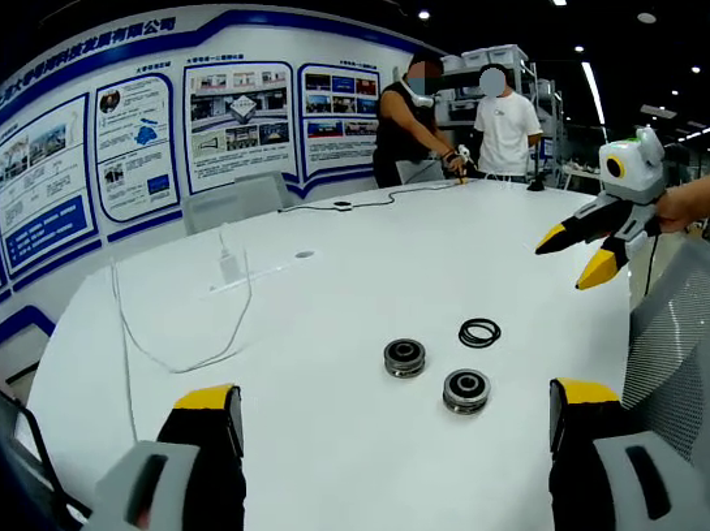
- the wheels camera distance: 10 inches
